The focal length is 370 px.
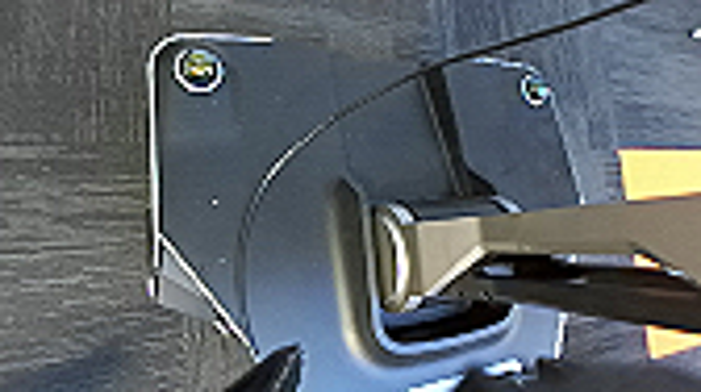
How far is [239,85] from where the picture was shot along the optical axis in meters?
0.456

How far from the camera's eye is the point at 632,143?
1154mm

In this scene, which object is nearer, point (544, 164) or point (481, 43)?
point (544, 164)

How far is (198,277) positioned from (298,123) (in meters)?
0.219

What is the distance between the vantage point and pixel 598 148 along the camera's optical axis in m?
1.096

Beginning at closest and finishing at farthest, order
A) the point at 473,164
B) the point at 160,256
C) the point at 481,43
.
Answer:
the point at 160,256
the point at 473,164
the point at 481,43

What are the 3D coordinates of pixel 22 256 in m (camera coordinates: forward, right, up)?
(0.575, -0.498, -0.078)

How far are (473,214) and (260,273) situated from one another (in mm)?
251

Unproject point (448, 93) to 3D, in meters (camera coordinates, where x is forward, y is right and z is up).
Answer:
(0.581, 0.160, 0.175)

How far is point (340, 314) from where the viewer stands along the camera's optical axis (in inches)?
16.91

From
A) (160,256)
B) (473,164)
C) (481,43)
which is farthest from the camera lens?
(481,43)

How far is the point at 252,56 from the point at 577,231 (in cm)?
41.0

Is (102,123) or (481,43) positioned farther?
(481,43)

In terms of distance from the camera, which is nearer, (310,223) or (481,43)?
(310,223)

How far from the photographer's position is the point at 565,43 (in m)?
1.089

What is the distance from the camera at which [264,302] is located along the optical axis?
405mm

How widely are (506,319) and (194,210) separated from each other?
1.338 feet

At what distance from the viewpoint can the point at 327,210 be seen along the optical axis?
45.7 centimetres

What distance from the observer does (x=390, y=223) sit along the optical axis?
0.408 meters

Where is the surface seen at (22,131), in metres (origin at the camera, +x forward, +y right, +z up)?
(0.592, -0.513, 0.119)

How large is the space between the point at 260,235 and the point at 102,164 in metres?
0.392

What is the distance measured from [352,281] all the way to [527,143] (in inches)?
15.48

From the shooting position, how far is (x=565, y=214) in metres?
0.245
